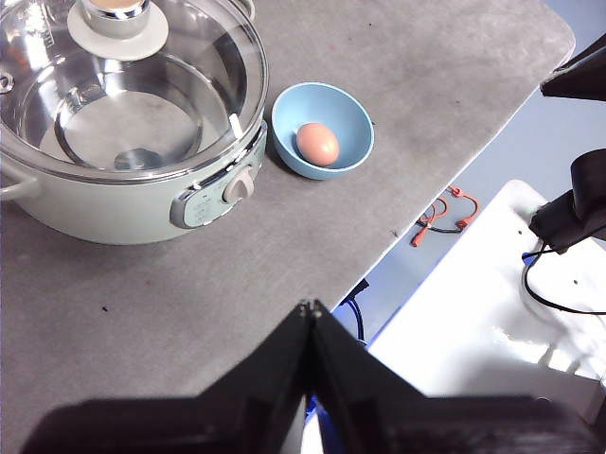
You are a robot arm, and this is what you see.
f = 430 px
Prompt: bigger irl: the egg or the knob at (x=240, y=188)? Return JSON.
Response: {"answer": "egg"}

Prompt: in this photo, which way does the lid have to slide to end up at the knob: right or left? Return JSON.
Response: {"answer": "right"}

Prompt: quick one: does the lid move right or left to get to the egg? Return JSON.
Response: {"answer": "right"}

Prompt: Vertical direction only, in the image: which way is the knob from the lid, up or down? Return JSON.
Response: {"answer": "down"}

